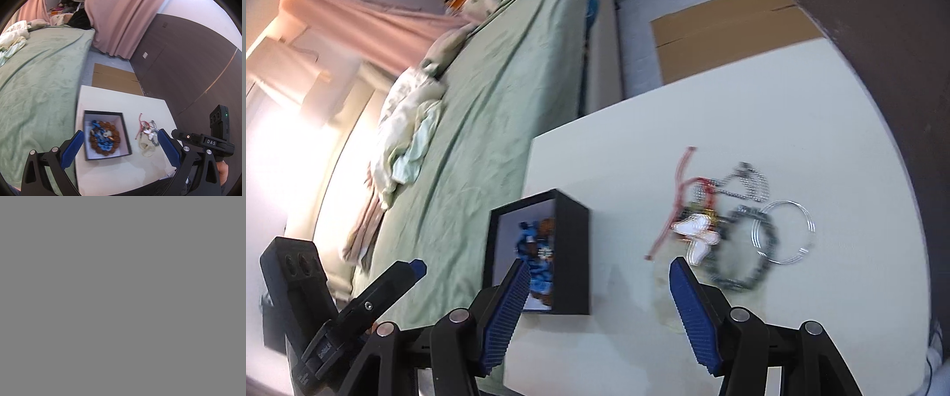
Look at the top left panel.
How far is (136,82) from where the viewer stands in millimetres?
1374

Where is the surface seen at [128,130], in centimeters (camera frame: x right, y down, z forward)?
(2.6, 9.1, 29.9)

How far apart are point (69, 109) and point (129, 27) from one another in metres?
1.531

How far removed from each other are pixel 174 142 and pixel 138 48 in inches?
69.77

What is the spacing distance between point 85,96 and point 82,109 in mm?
60

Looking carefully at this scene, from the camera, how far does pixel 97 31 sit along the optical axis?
3.687 feet

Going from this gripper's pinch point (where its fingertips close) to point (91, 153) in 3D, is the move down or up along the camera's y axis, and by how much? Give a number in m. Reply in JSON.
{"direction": "down", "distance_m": 0.091}

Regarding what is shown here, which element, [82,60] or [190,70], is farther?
[190,70]

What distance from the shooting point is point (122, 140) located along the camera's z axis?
229 mm

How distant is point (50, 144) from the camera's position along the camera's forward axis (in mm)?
168

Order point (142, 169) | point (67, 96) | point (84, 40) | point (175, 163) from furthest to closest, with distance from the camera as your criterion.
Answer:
point (84, 40) > point (67, 96) > point (142, 169) > point (175, 163)

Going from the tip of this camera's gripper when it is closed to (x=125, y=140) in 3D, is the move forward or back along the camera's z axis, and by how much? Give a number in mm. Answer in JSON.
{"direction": "forward", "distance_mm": 91}

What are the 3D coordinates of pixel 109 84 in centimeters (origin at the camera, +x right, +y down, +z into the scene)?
(-14.3, -22.1, 109.3)

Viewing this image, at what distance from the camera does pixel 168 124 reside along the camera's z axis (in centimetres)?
39.7

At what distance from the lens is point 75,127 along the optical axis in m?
0.243

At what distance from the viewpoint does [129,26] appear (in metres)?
1.103

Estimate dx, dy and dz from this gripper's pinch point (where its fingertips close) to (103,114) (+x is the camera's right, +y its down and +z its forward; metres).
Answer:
(-0.047, -0.005, 0.107)

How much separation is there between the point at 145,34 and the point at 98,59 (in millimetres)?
958

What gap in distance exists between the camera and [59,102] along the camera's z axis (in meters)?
0.250

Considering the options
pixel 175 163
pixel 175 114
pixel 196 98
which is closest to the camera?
pixel 175 163

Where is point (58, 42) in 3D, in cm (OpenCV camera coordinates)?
(-47.7, -45.9, 46.8)

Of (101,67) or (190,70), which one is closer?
(190,70)

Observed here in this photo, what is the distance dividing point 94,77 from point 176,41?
1083 millimetres

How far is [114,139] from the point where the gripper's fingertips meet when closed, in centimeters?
12.0

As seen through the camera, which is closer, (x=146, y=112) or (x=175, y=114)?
(x=146, y=112)

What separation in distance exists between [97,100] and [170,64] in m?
0.922

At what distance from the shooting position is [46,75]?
27.9cm
